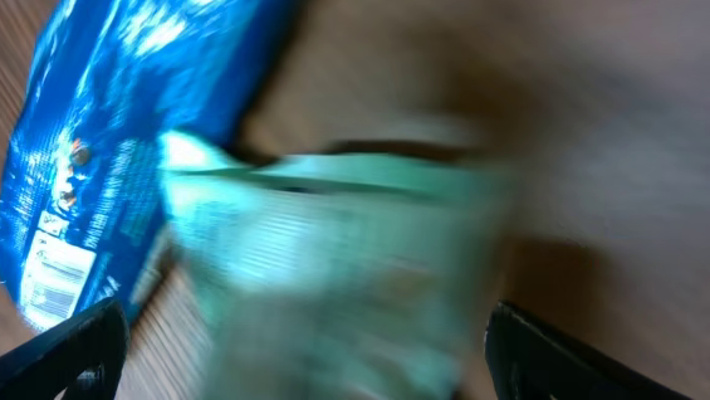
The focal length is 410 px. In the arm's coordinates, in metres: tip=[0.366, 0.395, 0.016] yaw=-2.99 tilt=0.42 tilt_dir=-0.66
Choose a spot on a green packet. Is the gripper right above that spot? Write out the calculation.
Green packet: at (337, 243)
Spot straight below the gripper: (328, 282)
Gap right in the picture ≈ 0.002 m
Gap up in the picture ≈ 0.012 m
Picture right, in the arm's axes = (cos(yaw), sin(yaw)) = (cos(-2.99), sin(-2.99)) = (-0.989, -0.151)
Picture up, in the arm's axes = (-sin(yaw), cos(yaw)) = (0.151, -0.989)
Move = gap right × picture right + gap up × picture up = 0.002 × (-0.989, -0.151) + 0.012 × (0.151, -0.989) = (0.000, -0.012) m
Goal = tip + move = (0.366, 0.395) + (0.000, -0.012) = (0.366, 0.383) m
Distance to move = √(0.000² + (-0.012)²) = 0.012 m
Lined up (within 0.02 m)? 0.012 < 0.02, so yes
